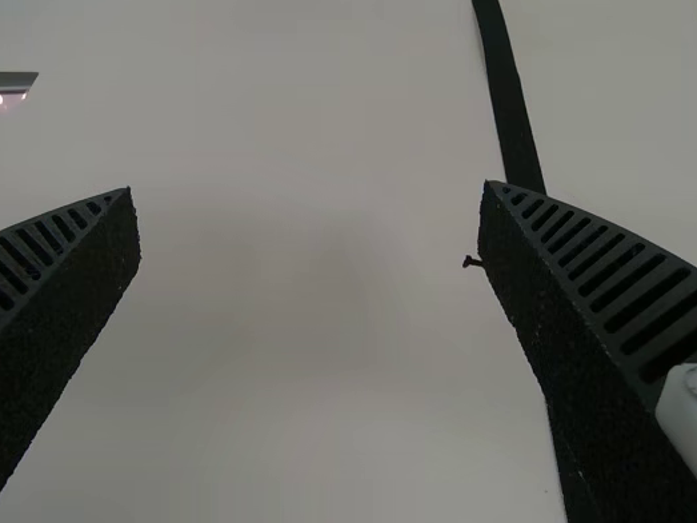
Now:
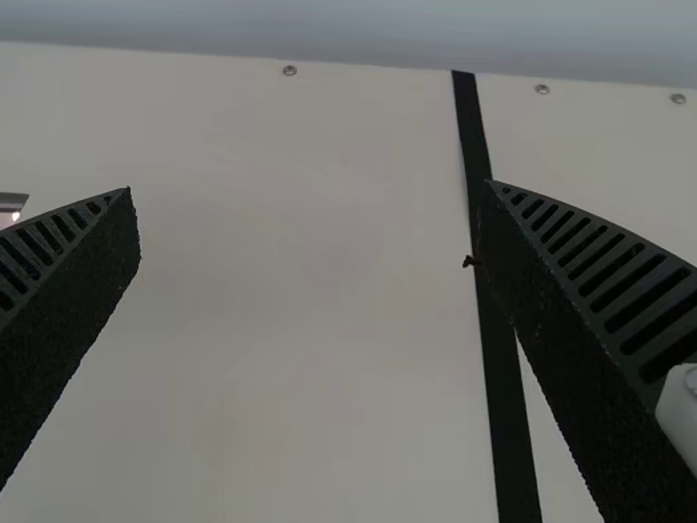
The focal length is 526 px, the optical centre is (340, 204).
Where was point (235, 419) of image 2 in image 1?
[255, 256]
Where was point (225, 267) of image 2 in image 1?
[239, 127]
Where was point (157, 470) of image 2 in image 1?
[179, 302]
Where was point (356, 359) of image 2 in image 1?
[377, 200]
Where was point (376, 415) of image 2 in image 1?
[400, 247]
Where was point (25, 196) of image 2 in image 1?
[34, 75]
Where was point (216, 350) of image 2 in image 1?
[233, 197]
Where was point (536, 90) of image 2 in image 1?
out of view
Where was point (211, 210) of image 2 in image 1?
[222, 79]
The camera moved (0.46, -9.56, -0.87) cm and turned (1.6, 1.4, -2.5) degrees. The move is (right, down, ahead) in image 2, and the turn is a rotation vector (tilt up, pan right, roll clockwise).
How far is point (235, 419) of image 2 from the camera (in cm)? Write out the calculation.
Same point in image 1: (255, 256)
Lens distortion: small
Without the rotation = (255, 256) rotated by (-1.6, -1.4, 2.5) degrees = (239, 267)
Parallax in y = 267 − 419 = -152 px
Pixels from centre = 267 − 204 = 63 px
Depth = (focal length × move down − pixels from centre × move ahead) / parallax = (526 × (-9.56) − 63 × (-0.87)) / (-152) = (-5028.56 − (-54.81)) / (-152) = -4973.75 / (-152) = 32.7 cm
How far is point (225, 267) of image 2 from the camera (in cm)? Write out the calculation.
Same point in image 1: (239, 127)
Lens distortion: small
Without the rotation = (239, 127) rotated by (-1.6, -1.4, 2.5) degrees = (229, 137)
Parallax in y = 137 − 267 = -130 px
Pixels from centre = 137 − 204 = -67 px
Depth = (focal length × move down − pixels from centre × move ahead) / parallax = (526 × (-9.56) − (-67) × (-0.87)) / (-130) = (-5028.56 − 58.29) / (-130) = -5086.85 / (-130) = 39.1 cm
